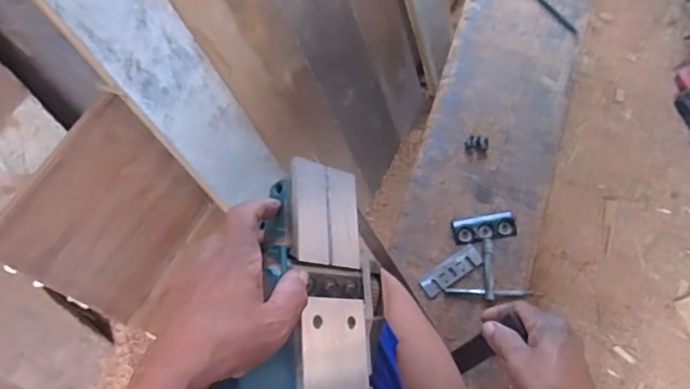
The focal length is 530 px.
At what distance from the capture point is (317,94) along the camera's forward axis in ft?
3.041

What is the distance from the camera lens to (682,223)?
1279mm

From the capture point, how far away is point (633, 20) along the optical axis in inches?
56.23

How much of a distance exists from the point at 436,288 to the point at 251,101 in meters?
0.391

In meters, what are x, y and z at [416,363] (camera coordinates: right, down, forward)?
(0.073, 0.171, 0.535)

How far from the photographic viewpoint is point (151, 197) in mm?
758

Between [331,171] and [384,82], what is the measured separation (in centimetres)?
68.9

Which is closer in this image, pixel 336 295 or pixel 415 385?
pixel 336 295

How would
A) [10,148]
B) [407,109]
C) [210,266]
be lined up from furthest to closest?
[407,109]
[10,148]
[210,266]

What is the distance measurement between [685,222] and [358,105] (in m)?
0.864

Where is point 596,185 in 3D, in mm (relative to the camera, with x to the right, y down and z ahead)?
(634, -22, 1330)

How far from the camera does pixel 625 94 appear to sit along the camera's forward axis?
1397mm

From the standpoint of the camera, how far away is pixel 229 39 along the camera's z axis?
73.6 cm

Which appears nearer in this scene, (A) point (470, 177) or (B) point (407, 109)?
(A) point (470, 177)

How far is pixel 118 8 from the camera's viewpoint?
0.580 m

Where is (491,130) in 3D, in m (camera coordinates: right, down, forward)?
(0.200, -0.087, 0.721)

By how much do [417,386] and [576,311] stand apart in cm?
84.3

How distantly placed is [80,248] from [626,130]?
50.89 inches

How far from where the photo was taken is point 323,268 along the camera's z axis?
1.458 ft

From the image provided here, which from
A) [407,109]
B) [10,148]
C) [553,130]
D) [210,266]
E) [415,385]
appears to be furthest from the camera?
[407,109]

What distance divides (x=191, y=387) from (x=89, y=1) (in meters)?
0.422

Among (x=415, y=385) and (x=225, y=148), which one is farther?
(x=225, y=148)

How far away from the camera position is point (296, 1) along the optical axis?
2.724 feet
